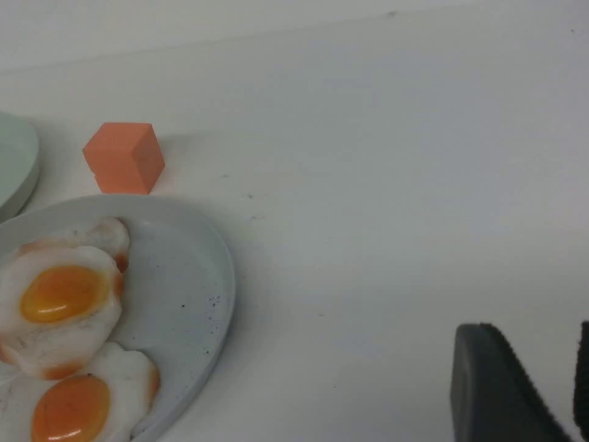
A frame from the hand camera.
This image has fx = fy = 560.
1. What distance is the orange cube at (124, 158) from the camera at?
Looks like 0.374 metres.
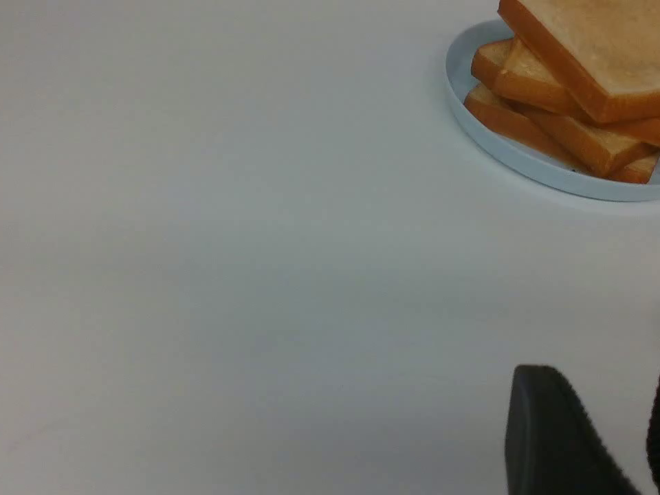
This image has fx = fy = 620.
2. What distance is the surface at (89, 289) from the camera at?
Looks like 0.265 metres.
